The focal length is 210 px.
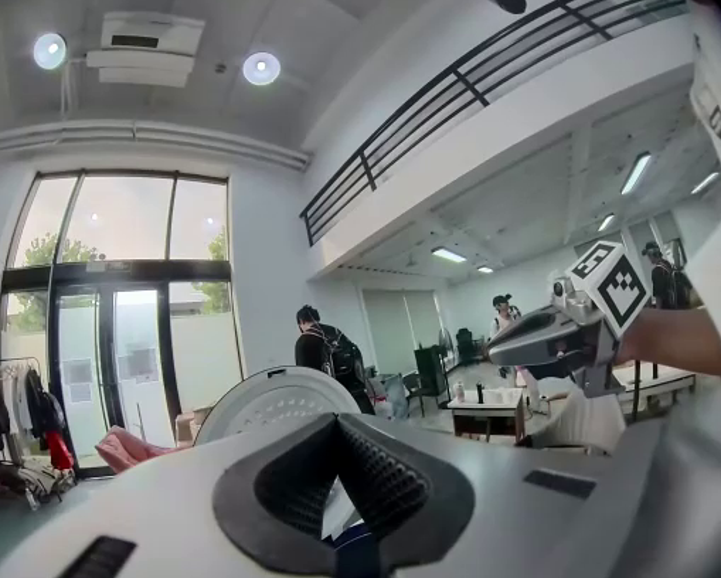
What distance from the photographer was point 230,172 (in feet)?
10.15

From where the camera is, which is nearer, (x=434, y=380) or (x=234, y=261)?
(x=234, y=261)

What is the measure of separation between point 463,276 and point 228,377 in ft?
21.35

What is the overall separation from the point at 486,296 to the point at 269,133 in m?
6.59

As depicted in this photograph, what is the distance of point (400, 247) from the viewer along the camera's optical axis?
3.60 meters

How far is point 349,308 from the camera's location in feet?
12.88

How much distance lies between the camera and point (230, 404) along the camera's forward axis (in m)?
0.19

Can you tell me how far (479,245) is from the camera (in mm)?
4142

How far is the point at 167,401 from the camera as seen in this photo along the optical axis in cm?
171.3

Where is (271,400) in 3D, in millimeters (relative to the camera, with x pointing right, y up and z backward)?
(-113, -143, -236)

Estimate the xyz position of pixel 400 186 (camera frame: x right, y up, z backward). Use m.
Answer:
(0.425, 1.068, -2.139)

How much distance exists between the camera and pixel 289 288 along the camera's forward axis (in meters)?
3.18

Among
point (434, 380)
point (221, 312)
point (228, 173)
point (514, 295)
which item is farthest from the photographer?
point (514, 295)

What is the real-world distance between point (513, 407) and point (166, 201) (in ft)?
15.86

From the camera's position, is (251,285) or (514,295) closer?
(251,285)

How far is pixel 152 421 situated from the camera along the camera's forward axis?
150.4 centimetres

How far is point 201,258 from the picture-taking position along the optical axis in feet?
8.50

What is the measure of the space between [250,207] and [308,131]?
181.3 cm

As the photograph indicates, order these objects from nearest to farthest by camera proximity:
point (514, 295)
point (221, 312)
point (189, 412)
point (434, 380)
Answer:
point (189, 412), point (221, 312), point (434, 380), point (514, 295)

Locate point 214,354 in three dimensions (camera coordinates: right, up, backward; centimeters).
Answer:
(-191.0, -85.1, -232.9)

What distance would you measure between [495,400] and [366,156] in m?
3.13

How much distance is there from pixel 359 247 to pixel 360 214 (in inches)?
15.91

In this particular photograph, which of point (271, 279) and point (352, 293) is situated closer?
point (271, 279)
